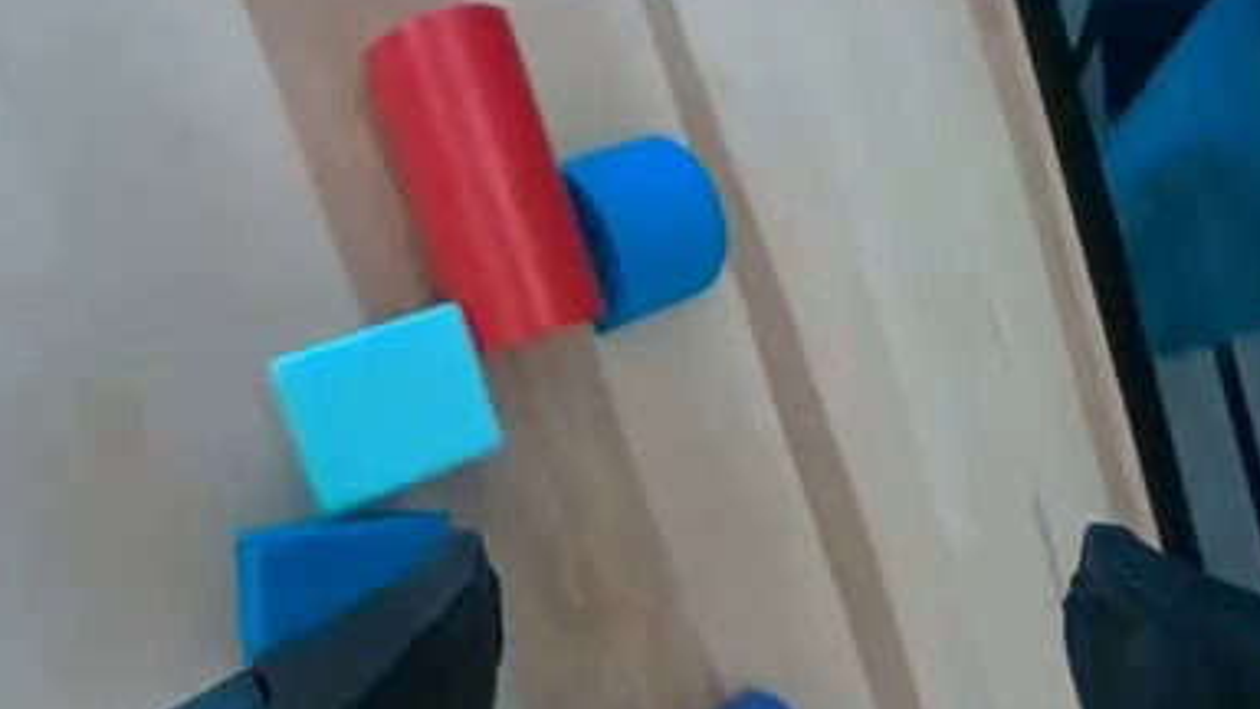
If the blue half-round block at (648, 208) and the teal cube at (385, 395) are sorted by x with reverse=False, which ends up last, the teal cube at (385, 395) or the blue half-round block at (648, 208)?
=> The blue half-round block.
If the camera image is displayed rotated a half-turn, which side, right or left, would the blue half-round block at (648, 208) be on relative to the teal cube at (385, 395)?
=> Left.
